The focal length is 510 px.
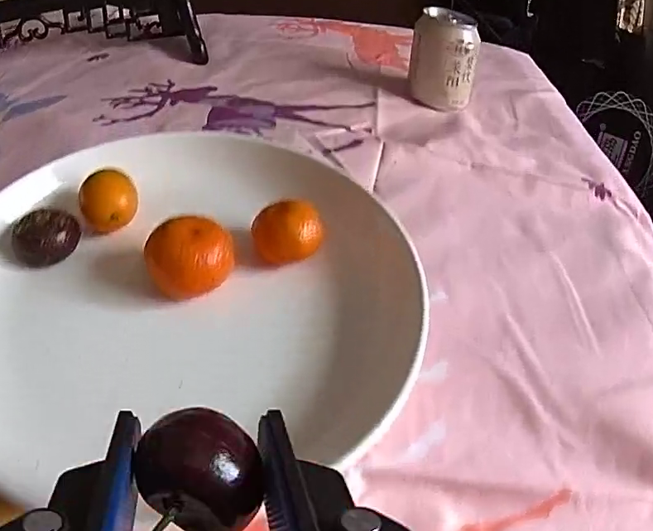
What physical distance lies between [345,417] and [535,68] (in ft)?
1.925

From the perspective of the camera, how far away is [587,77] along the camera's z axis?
1044 mm

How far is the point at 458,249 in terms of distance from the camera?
31.4cm

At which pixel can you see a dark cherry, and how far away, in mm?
[199,471], 95 mm

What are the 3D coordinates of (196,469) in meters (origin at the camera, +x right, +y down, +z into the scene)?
(-0.025, 0.041, 0.095)

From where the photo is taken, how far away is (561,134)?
45.3cm

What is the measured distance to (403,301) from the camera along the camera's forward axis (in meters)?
0.239

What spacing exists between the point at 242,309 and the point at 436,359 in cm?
10.2

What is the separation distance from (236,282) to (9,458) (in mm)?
145

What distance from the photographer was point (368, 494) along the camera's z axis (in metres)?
0.194

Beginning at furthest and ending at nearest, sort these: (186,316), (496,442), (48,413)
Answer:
1. (186,316)
2. (496,442)
3. (48,413)

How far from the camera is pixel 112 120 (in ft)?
1.267

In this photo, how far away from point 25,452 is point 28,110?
0.349 meters

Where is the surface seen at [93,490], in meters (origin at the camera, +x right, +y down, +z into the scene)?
(-0.041, 0.041, 0.079)

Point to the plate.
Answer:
[62,370]

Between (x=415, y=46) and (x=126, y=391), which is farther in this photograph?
(x=415, y=46)

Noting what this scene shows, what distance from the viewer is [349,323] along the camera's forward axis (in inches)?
9.82

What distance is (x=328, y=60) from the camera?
0.534 m

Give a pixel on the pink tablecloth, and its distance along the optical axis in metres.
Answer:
(541, 337), 0.267 metres

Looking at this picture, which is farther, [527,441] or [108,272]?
[108,272]

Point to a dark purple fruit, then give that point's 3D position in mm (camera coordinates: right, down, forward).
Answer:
(44, 236), at (-153, -18, 248)
